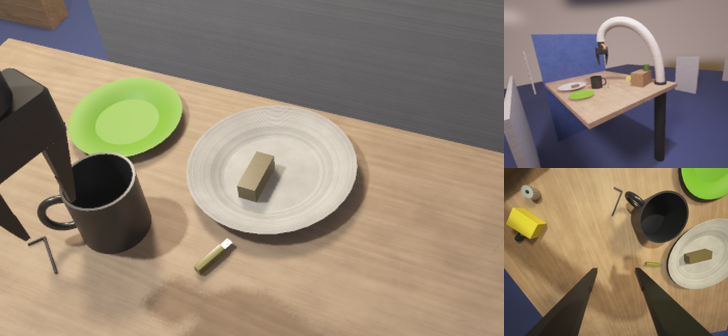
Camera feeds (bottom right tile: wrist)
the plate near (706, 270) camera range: 30.9 cm
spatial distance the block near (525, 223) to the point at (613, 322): 43.6 cm
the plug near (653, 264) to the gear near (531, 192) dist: 34.5 cm
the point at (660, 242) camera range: 18.6 cm
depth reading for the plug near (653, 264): 28.8 cm
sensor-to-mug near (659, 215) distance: 24.6 cm
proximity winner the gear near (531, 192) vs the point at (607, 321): the gear near (531, 192)
